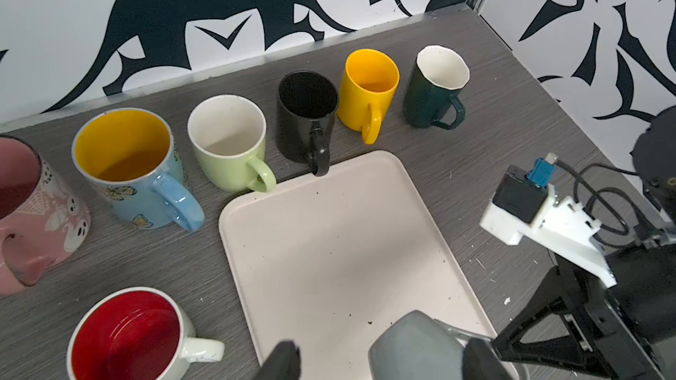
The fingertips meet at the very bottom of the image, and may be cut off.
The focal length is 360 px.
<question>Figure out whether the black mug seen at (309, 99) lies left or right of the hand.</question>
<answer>Left</answer>
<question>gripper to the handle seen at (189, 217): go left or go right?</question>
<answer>Left</answer>
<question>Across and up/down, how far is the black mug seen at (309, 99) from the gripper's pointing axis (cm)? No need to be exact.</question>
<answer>Left 9cm, down 7cm</answer>
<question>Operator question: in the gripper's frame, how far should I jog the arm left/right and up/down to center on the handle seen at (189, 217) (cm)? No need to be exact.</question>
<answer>Left 19cm, down 13cm</answer>
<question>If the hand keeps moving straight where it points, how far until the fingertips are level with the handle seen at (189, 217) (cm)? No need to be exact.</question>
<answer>25cm</answer>
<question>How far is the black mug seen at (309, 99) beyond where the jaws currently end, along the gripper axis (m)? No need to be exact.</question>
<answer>0.43m</answer>
